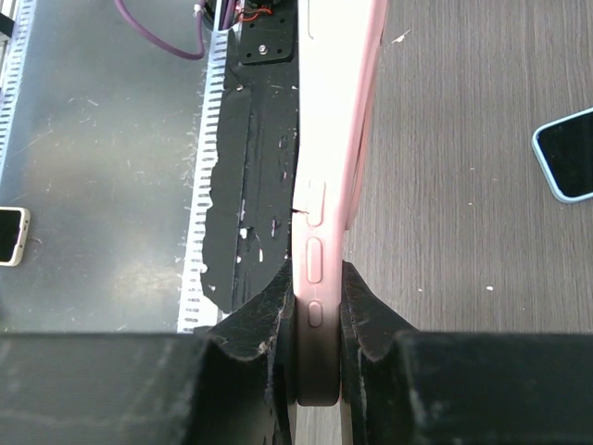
How far into the scene is point (174, 41), counting from the camera, in cm? A rough figure will do. Number only. 55
From the camera, how far is point (536, 191), in cm? A rough figure will do. Number only. 35
How far away from the viewer does point (527, 185) sit, in cm? A rough figure will do. Number only. 35
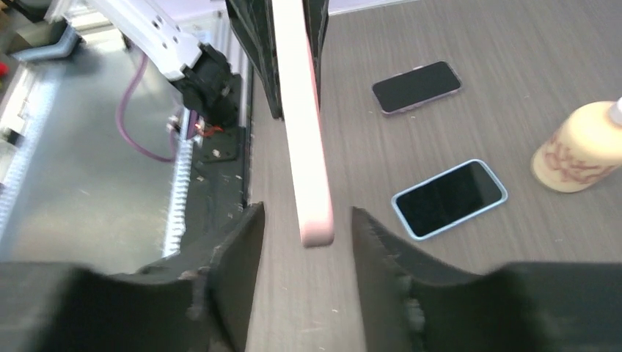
How far into the scene is point (180, 150), counting from the camera, in cm? A rough figure will do. Number only. 59
From the camera, how far is point (494, 51), in cm? A rough figure will do. Number only. 57
How far away from the viewer does point (425, 135) sit, in cm? A rough figure will do. Number only. 52
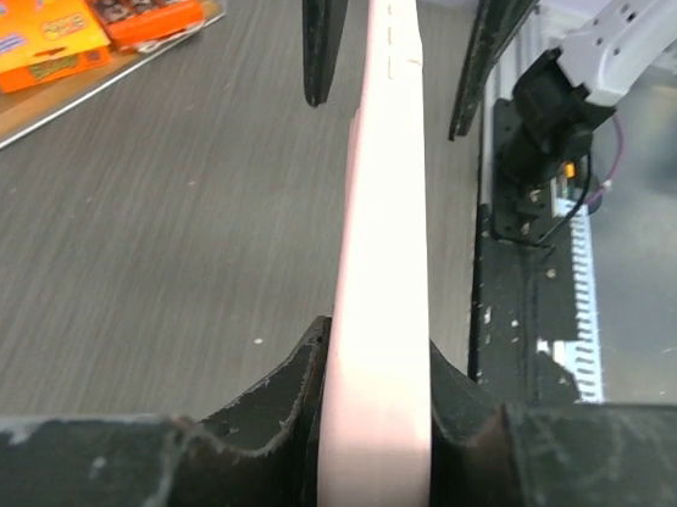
How far into the scene is point (281, 352), counting from the camera, in cm? A rough figure will do. Number only. 46
From the camera, how far is point (351, 384), in cm? A rough figure will do. Number only. 8
How far away from the viewer does point (44, 160) sit, in cm? A rough figure will do. Number only. 51
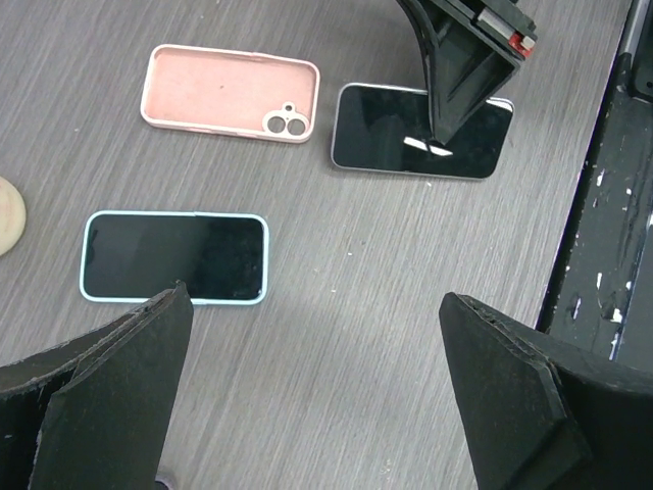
How far into the scene is point (576, 199), counting from the camera, in cm? A rough figure will do. Number only. 41
From the camera, how far is point (49, 34), in cm? A rough figure will do. Number only. 40
How far away from the viewer does point (187, 114) sit, in cm? A rough figure will do. Number only. 39
